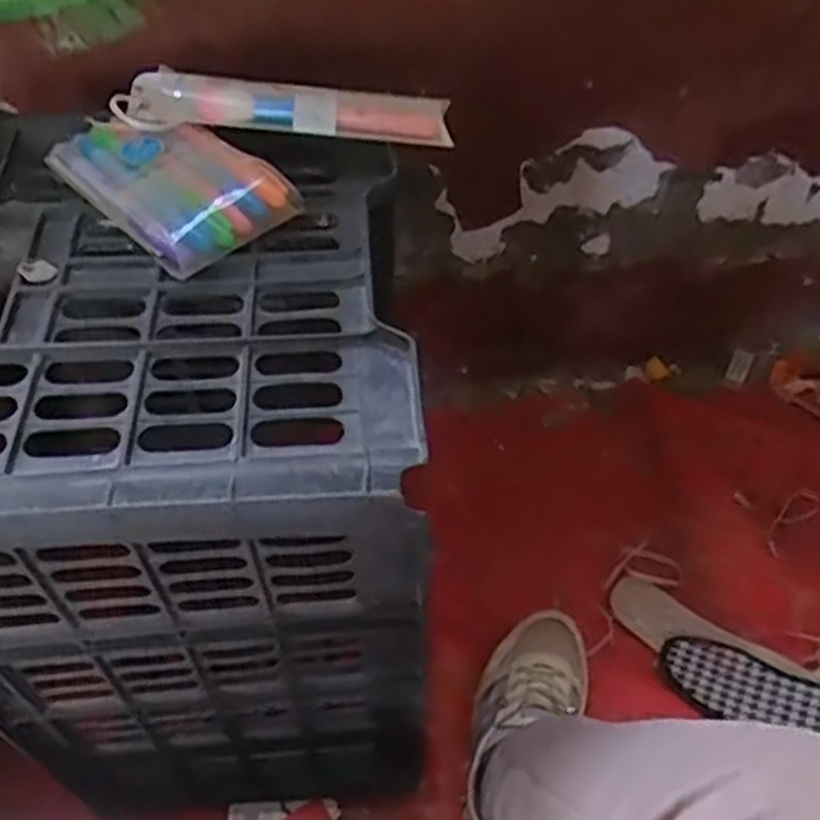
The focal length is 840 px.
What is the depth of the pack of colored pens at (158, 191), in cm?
49.6
